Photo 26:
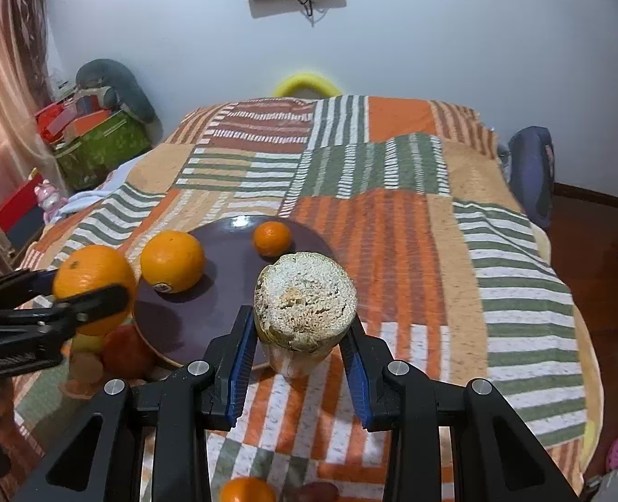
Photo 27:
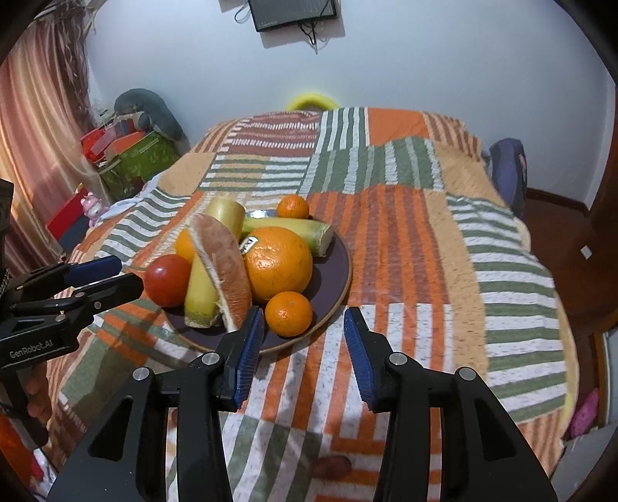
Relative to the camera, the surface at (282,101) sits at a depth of 109 centimetres.
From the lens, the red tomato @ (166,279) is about 18 centimetres away.
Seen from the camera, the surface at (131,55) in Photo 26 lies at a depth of 105 centimetres.
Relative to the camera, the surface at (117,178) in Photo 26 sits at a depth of 78 centimetres.
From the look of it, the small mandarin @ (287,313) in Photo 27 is 16 centimetres from the camera.
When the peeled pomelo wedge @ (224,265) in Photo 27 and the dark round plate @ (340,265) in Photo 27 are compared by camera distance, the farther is the dark round plate.
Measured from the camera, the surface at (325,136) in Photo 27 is 44 centimetres away.
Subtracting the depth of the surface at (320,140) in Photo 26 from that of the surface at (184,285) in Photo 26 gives -22 centimetres.
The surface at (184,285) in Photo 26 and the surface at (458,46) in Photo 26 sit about 129 centimetres from each other.
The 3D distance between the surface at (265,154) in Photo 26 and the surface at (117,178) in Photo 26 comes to 66 centimetres.
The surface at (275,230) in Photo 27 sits 20 centimetres from the camera.
